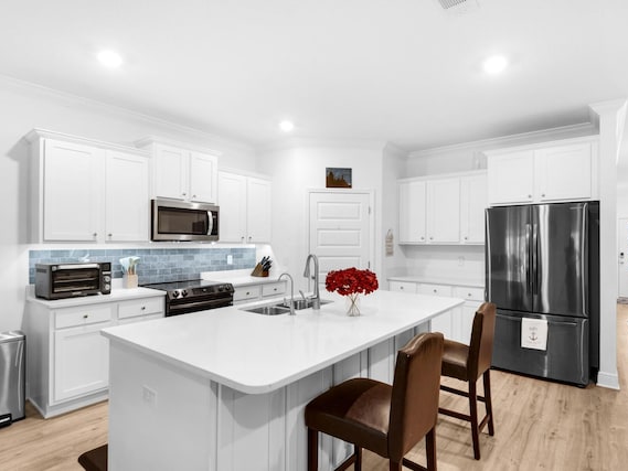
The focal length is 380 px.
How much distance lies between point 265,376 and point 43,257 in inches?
120

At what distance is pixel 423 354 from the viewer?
161 cm

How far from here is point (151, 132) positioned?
4.29 metres

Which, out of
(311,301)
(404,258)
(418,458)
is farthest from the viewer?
(404,258)

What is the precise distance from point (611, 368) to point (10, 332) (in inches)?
209

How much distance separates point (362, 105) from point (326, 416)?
300 centimetres

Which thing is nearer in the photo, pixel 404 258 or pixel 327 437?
pixel 327 437

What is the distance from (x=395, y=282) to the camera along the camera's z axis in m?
5.17

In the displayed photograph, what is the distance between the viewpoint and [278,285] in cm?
496

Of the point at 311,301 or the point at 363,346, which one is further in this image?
the point at 311,301

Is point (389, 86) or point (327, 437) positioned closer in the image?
point (327, 437)

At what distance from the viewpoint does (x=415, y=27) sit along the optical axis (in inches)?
95.5

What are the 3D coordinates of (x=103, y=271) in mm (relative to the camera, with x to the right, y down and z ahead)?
(-1822, 315, 3386)

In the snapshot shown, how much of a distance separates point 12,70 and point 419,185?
4.49m

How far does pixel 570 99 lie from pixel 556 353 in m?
2.43

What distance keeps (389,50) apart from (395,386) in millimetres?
2269

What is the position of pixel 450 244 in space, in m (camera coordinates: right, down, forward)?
(1.84, 0.12, 5.11)

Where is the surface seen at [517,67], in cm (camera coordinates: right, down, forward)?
(157, -130, 292)

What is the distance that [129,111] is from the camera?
404 centimetres

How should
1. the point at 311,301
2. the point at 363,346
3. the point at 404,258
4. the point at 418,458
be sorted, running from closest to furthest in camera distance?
the point at 363,346 → the point at 418,458 → the point at 311,301 → the point at 404,258

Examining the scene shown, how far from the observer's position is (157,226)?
391 cm

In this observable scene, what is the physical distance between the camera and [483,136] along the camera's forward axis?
15.7 ft

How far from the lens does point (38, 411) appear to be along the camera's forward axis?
3158 mm
